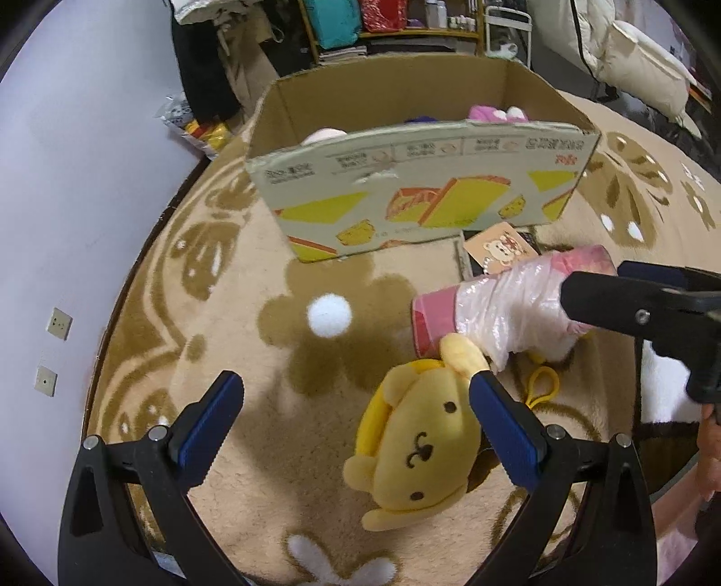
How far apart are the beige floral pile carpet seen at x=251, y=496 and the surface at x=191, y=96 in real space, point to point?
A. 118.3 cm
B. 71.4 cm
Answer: A. 118.3 cm
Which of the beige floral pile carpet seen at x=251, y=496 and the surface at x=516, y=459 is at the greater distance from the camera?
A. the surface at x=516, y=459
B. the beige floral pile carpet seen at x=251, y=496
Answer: B. the beige floral pile carpet seen at x=251, y=496
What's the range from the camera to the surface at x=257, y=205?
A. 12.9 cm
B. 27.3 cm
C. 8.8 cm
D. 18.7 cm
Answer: B. 27.3 cm
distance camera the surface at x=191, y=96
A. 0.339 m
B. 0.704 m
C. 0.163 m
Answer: B. 0.704 m
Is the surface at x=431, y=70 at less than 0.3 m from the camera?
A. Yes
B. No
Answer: A. Yes
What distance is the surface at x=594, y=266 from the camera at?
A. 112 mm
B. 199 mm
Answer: A. 112 mm
